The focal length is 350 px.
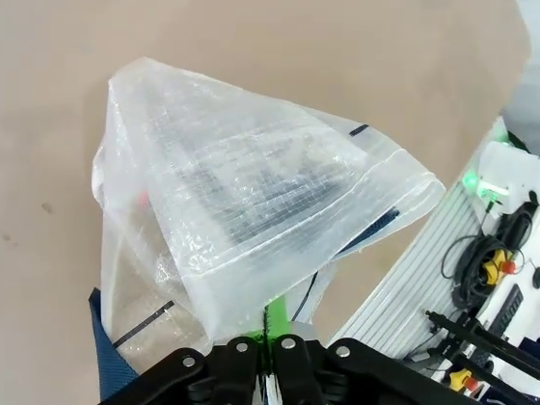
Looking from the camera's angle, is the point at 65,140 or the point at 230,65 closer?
the point at 65,140

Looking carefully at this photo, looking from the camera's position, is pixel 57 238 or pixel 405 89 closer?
pixel 57 238

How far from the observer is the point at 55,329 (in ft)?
1.036

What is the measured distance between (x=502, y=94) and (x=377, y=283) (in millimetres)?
423

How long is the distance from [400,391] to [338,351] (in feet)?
0.082

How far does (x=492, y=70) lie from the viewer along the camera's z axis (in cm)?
49.4

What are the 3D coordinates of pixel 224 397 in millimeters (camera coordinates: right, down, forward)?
(-12, 51, 80)

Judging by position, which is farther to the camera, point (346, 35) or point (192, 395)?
point (346, 35)

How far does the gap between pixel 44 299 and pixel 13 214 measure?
9.6 cm

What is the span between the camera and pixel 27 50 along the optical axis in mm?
239

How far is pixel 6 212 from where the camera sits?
0.269 m

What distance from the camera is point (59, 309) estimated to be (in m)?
0.313

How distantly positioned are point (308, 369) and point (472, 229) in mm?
872

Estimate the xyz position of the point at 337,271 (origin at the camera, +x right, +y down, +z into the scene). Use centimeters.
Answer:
(8.7, 8.9, 44.1)

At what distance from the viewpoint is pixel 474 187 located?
2.369 feet

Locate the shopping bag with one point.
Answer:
(244, 199)

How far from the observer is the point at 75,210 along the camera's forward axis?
29.9 cm

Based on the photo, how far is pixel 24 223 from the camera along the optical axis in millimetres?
279
